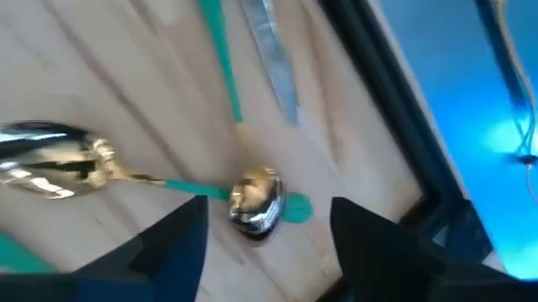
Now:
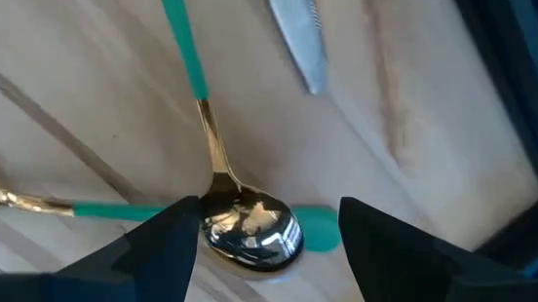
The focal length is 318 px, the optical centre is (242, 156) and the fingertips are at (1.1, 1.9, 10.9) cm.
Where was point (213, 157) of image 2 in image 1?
[242, 158]
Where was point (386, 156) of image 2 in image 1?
[334, 166]
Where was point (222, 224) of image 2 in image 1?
[235, 204]
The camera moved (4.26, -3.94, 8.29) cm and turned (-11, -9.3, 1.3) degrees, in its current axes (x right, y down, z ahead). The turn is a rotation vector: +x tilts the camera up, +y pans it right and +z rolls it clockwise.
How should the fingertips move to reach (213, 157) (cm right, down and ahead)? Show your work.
Match in image 1: (242, 158)
Lens distortion: small
Corrected for the turn = (242, 158) rotated by (11, 9.3, -1.3) degrees = (294, 95)
Disparity in x = 294 - 213 = 81 px
Pixels from centre = 294 - 242 = 52 px
Depth = (focal length * move right - pixels from centre * move ahead) / disparity = (318 * 4.26 - 52 * 8.29) / 81 = (1354.68 - 431.08) / 81 = 923.6 / 81 = 11.4 cm
Right of the camera = (x - centre x) * depth / focal length = (213 - 242) * 11.4 / 318 = -1.0 cm
Down from the camera = (y - centre y) * depth / focal length = (157 - 156) * 11.4 / 318 = 0.0 cm
From the fingertips = (right, down, depth) - fingertips = (-1.0, 0.0, 11.4) - (1.1, 1.9, 10.9) = (-2.1, -1.9, 0.5) cm
Would closing now pinch that exact spot? maybe
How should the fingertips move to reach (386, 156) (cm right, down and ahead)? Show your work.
Match in image 1: (334, 166)
Lens distortion: small
Corrected for the turn = (334, 166) rotated by (11, 9.3, -1.3) degrees = (395, 100)
Disparity in y = 100 - 156 = -56 px
Pixels from centre = 100 - 156 = -56 px
Depth = (focal length * move down - pixels from centre * move ahead) / disparity = (318 * (-3.94) - (-56) * 8.29) / (-56) = (-1252.92 - (-464.24)) / (-56) = -788.68 / (-56) = 14.1 cm
Right of the camera = (x - centre x) * depth / focal length = (386 - 242) * 14.1 / 318 = 6.4 cm
Down from the camera = (y - centre y) * depth / focal length = (156 - 156) * 14.1 / 318 = 0.0 cm
From the fingertips = (right, down, depth) - fingertips = (6.4, 0.0, 14.1) - (1.1, 1.9, 10.9) = (5.3, -1.9, 3.2) cm
Would closing now pinch that exact spot? no
